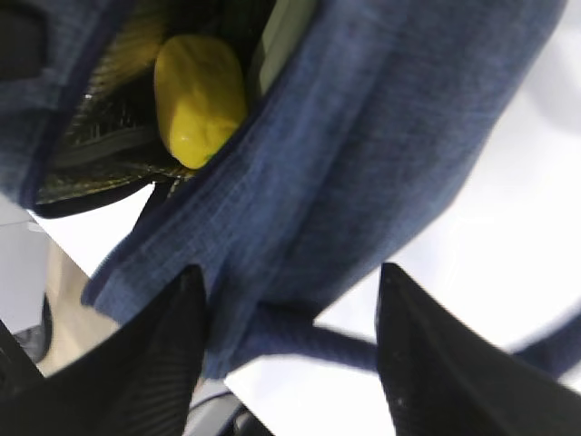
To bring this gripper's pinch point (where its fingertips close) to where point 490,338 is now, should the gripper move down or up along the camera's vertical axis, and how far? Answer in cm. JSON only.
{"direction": "down", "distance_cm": 5.4}

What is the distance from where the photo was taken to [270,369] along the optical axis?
0.326m

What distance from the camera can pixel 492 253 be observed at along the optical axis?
0.258 m

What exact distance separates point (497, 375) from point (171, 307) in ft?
0.204

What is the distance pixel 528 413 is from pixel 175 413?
6.6 centimetres

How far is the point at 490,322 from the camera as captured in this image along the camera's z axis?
26.1cm

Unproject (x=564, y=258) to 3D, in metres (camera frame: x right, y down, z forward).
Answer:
(0.147, 0.031, 0.243)

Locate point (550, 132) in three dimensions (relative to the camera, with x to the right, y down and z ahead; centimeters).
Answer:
(13.9, -3.7, 24.2)

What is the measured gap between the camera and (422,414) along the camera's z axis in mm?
83

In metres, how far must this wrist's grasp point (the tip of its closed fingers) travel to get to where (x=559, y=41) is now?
0.213

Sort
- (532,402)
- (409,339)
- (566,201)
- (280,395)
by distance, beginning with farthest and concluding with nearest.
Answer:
(280,395) → (566,201) → (409,339) → (532,402)

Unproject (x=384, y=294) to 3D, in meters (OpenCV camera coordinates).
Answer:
(0.022, 0.022, 0.106)

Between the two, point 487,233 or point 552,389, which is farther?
point 487,233

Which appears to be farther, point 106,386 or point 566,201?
point 566,201

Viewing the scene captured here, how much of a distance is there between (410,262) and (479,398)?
0.723ft

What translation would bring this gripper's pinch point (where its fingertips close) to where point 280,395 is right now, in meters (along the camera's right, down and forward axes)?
(-0.007, 0.115, 0.203)

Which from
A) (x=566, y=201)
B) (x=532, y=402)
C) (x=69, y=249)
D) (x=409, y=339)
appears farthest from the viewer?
(x=69, y=249)

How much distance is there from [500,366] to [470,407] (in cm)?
1.5

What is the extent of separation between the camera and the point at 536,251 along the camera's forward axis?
0.249m

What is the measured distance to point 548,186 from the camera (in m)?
0.244

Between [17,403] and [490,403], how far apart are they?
0.066 meters

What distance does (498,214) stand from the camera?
0.837 ft

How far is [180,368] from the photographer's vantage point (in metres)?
0.095

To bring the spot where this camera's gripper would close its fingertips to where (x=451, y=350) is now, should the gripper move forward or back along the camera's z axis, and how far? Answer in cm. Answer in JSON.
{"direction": "back", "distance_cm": 4.3}

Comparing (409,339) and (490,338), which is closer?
(409,339)

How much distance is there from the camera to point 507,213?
0.253 m
